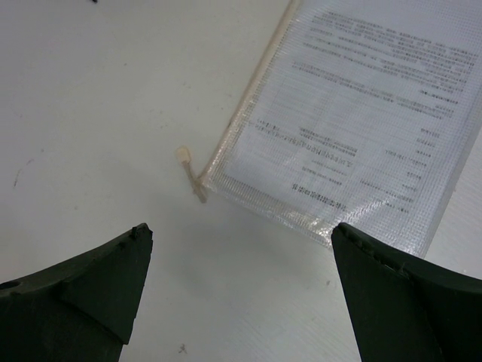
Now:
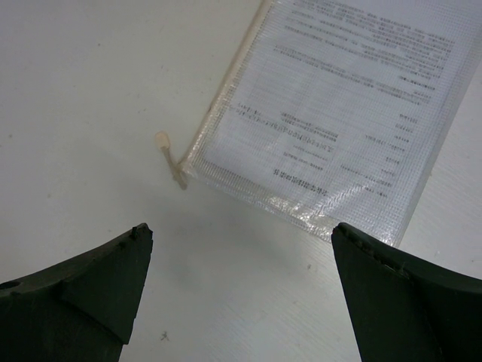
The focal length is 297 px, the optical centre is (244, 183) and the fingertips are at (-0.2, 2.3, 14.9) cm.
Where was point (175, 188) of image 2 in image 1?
[194, 202]
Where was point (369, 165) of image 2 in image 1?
[389, 180]
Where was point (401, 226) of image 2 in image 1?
[423, 243]
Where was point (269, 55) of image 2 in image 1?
[288, 71]
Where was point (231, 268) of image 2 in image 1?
[248, 282]
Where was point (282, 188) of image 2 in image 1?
[300, 202]
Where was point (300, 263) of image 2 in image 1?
[319, 279]
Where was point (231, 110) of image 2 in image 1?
[250, 125]
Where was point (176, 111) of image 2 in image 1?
[197, 126]
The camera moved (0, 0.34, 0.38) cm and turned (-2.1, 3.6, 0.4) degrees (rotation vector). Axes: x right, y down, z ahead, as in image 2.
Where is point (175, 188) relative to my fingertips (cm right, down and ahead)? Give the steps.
In image 1: (194, 202)
Lens distortion: small
Corrected for the turn = (194, 202) rotated by (2.1, -3.6, -0.4) degrees = (175, 192)
Shift in y = 192 − 188 = 4 px, too small to triangulate
Depth by eye ≈ 32.3 cm
Right of the camera = (x − centre x) × depth ÷ focal length = (175 − 244) × 32.3 ÷ 297 = -7.5 cm
Down from the camera = (y − centre y) × depth ÷ focal length = (188 − 183) × 32.3 ÷ 297 = 0.5 cm
From the fingertips = (right, down, depth) − fingertips = (-7.5, 0.5, 32.3) − (-0.2, 2.3, 14.9) = (-7.3, -1.8, 17.4) cm
Is that point where the fingertips would close? no
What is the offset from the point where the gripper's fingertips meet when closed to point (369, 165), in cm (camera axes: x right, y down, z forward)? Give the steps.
In image 1: (389, 180)
Lens distortion: small
Corrected for the turn = (389, 180) rotated by (2.1, -3.6, -0.4) degrees = (367, 168)
Shift in y = 168 − 165 = 3 px, too small to triangulate
Depth by eye ≈ 30.4 cm
Right of the camera = (x − centre x) × depth ÷ focal length = (369 − 244) × 30.4 ÷ 297 = 12.8 cm
Down from the camera = (y − centre y) × depth ÷ focal length = (165 − 183) × 30.4 ÷ 297 = -1.8 cm
From the fingertips = (right, down, depth) − fingertips = (12.8, -1.8, 30.4) − (-0.2, 2.3, 14.9) = (13.0, -4.1, 15.5) cm
Is that point where the fingertips would close? no
